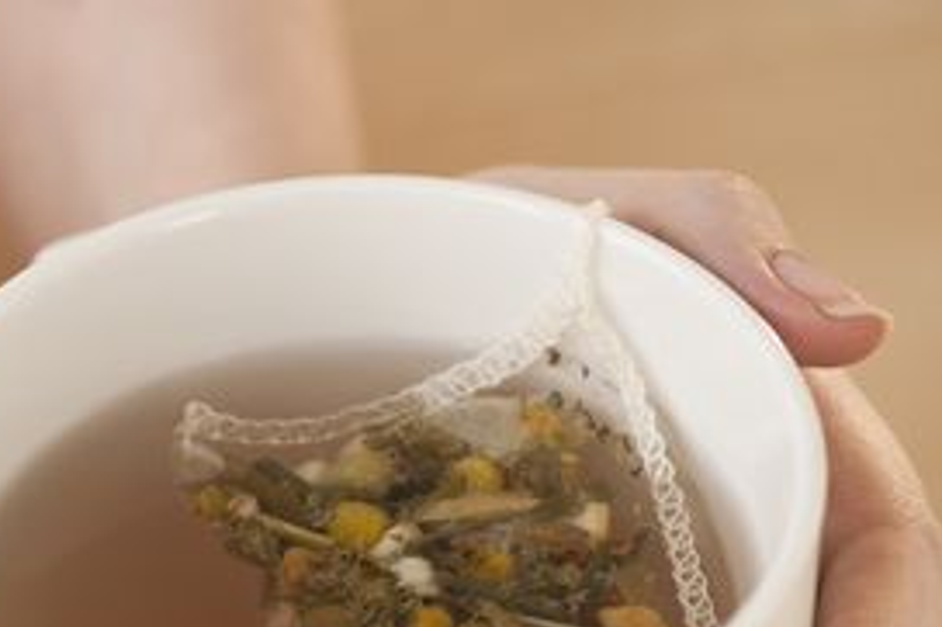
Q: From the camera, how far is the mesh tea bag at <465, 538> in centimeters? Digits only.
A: 35.0
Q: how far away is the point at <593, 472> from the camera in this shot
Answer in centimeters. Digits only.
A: 35.8
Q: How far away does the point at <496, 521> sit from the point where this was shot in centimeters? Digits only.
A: 35.3
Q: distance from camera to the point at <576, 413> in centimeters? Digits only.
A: 36.0
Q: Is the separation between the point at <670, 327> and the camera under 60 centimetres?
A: Yes.
